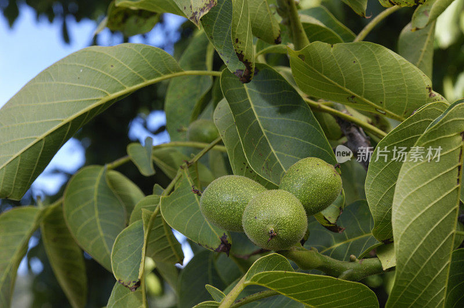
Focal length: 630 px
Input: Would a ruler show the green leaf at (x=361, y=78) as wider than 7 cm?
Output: no
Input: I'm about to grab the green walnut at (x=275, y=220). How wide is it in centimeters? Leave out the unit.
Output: 3.9
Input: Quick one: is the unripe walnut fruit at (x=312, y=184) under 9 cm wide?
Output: yes
